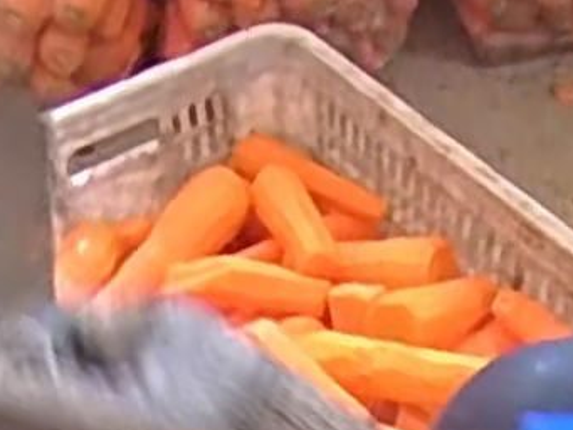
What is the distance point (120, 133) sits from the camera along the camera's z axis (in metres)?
1.024

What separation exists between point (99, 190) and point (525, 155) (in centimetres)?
50.4

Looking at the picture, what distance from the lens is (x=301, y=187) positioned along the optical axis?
1015 millimetres

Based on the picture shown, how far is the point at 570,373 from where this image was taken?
0.463m

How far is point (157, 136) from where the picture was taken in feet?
3.451

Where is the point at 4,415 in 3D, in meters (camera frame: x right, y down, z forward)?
(-0.072, 0.051, 0.324)

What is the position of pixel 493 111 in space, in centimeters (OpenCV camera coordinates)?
(21.8, -10.9, 136.4)

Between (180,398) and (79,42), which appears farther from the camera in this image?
(79,42)

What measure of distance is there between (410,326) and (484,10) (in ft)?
2.226

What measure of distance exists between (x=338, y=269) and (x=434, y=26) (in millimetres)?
621

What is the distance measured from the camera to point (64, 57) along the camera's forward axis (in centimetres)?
133.5

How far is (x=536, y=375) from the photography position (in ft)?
1.527

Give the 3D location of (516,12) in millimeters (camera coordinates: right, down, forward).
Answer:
(254, -223, 1432)

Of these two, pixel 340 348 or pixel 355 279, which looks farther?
pixel 355 279

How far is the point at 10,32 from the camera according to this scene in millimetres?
1320

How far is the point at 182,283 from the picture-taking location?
3.086 ft

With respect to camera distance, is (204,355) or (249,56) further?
(249,56)

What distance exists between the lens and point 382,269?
94.0cm

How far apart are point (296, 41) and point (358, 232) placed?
0.567 feet

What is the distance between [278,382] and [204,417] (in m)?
0.024

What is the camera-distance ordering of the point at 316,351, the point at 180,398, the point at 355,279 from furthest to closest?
1. the point at 355,279
2. the point at 316,351
3. the point at 180,398

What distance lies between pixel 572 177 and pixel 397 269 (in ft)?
1.483

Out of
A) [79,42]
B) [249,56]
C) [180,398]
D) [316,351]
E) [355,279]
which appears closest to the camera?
[180,398]
